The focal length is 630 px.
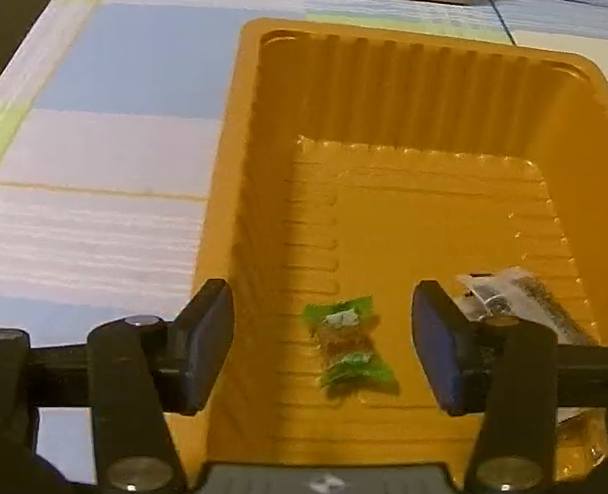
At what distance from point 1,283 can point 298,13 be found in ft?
1.043

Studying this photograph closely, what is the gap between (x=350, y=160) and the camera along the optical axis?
0.356 m

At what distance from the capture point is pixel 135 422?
7.6cm

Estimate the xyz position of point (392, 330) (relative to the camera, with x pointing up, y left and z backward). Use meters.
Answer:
(-0.038, -0.039, -0.280)

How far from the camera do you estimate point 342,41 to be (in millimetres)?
331

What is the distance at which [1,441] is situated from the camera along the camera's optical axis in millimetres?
66

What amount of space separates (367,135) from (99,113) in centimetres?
16.5

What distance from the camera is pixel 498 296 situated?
265mm

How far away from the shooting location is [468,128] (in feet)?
1.182

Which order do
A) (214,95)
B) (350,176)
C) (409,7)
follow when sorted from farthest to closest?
(409,7) > (214,95) > (350,176)

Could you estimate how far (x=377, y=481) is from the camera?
65 millimetres

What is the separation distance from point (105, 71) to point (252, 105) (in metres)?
0.175

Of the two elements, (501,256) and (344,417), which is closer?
(344,417)

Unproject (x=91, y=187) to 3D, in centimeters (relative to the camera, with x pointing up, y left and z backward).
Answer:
(2.9, 11.4, -32.5)

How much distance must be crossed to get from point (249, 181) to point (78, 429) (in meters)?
0.123

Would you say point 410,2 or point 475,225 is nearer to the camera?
point 475,225

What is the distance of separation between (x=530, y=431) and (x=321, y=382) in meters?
0.185

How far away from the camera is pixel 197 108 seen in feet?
1.248

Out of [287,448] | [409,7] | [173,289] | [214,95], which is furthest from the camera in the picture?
[409,7]

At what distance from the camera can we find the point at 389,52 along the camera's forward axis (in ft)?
1.097

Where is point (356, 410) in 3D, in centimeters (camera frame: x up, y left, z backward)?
(-6.7, -2.1, -25.1)

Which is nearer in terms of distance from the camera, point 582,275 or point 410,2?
point 582,275

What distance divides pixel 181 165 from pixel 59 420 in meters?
0.162
